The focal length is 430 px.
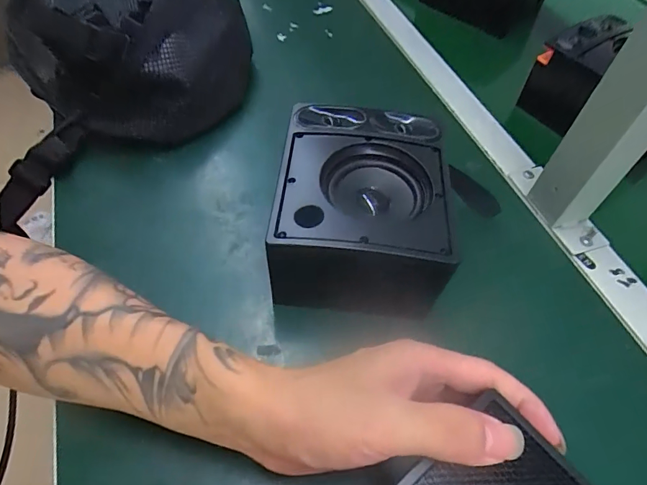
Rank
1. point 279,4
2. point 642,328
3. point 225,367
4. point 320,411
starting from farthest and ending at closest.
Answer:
point 279,4
point 642,328
point 225,367
point 320,411

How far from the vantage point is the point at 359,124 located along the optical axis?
32.7 cm

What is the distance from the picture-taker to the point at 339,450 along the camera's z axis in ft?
0.639

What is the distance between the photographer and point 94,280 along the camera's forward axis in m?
0.259

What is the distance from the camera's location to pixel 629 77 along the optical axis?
28.8 centimetres

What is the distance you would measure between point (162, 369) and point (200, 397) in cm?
2.7

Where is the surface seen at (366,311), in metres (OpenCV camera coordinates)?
(0.032, 0.051, 0.318)

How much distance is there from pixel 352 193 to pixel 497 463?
7.58 inches

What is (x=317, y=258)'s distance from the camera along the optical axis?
27.2 centimetres

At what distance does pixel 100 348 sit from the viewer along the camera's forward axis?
0.780 ft

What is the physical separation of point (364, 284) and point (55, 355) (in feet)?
0.613

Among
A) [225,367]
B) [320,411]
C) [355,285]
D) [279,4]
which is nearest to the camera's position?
[320,411]

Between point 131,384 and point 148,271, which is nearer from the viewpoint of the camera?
point 131,384

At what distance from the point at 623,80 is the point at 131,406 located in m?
0.372

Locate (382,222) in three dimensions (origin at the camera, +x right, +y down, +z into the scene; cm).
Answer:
(4.0, -1.3, 29.4)

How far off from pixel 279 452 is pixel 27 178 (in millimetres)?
325

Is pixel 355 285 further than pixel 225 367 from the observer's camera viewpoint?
Yes

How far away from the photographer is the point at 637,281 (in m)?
0.355

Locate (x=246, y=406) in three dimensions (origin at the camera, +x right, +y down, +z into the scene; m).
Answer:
(-0.038, 0.081, 0.214)

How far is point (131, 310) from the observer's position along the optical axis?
0.821 ft

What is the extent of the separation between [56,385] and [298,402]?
0.479 ft

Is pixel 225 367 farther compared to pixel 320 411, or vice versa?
pixel 225 367

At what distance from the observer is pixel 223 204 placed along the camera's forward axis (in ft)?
1.238
